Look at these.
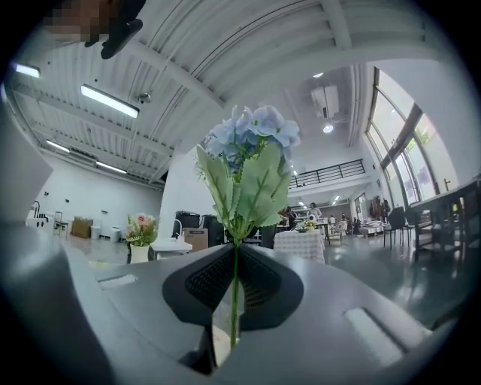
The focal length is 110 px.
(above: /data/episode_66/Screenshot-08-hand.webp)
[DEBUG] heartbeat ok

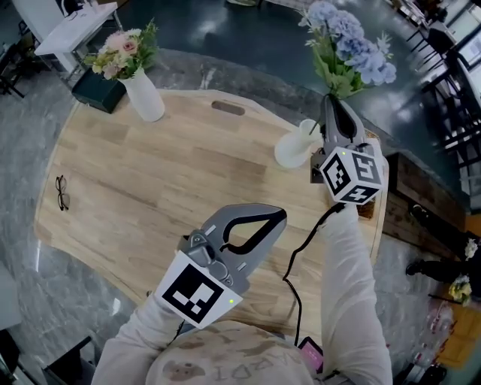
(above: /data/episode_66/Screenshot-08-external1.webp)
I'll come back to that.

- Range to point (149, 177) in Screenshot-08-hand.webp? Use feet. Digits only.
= 12.9
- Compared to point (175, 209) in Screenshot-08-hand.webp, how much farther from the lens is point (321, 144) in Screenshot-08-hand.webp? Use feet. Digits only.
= 9.2
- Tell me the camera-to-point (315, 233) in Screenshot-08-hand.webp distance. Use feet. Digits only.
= 4.2
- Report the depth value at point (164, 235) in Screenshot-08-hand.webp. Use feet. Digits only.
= 6.5
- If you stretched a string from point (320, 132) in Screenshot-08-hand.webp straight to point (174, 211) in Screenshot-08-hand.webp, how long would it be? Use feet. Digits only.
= 24.7
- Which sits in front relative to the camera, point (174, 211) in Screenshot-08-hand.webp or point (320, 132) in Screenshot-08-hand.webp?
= point (174, 211) in Screenshot-08-hand.webp
